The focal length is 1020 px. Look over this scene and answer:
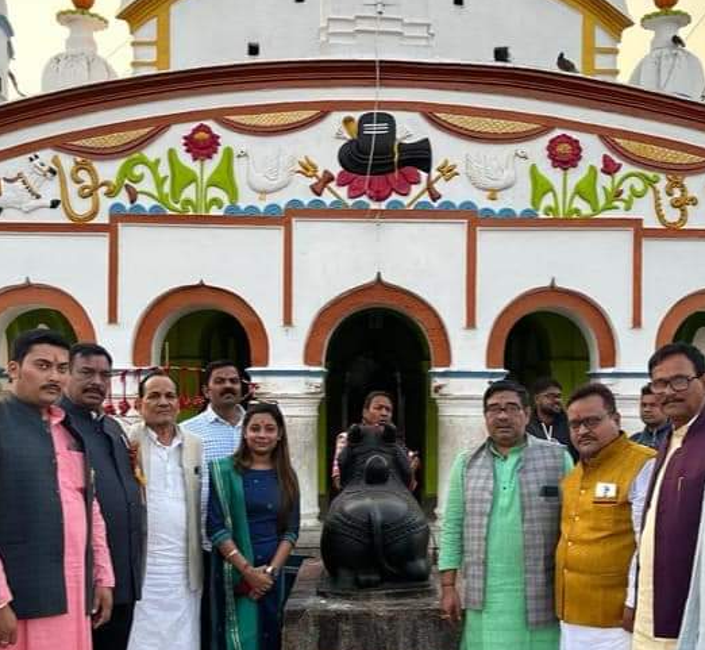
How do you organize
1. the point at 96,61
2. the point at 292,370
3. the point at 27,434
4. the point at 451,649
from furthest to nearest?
the point at 96,61 → the point at 292,370 → the point at 451,649 → the point at 27,434

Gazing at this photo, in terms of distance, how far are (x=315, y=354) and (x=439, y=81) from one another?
3.15 metres

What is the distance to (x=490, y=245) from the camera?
1091 centimetres

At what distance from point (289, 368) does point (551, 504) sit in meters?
6.53

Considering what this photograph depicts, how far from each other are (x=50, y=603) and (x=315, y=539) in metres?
4.83

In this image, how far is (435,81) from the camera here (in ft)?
35.9

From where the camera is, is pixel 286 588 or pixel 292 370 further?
pixel 292 370

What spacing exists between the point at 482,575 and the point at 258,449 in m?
1.24

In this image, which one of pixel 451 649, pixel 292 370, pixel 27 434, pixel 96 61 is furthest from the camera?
pixel 96 61

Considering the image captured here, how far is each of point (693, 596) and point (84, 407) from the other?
2577mm

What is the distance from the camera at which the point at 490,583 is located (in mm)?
4356

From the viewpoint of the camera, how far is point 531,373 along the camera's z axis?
14021mm

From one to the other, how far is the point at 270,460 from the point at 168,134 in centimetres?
665

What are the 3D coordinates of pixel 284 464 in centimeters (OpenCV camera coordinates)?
(-34, 69, 499)

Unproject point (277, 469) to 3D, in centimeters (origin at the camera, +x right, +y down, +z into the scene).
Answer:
(-37, 71, 496)

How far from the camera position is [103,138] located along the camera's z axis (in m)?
10.9

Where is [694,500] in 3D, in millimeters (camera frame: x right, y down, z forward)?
(1204, 619, 3600)

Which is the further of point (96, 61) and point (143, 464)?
point (96, 61)

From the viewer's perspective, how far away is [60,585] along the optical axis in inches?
147

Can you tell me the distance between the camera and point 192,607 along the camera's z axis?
4.95 m

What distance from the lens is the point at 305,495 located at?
417 inches

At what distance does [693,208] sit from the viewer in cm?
1111
